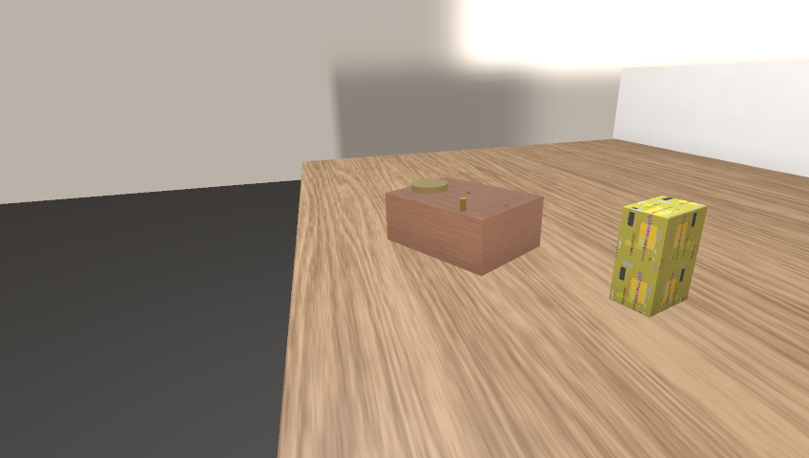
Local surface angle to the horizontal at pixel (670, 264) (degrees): 90°
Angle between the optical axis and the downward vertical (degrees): 70°
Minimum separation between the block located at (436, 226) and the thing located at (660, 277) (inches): 5 inches
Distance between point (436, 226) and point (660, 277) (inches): 10 inches
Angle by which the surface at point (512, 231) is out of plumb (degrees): 0°
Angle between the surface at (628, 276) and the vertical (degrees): 0°
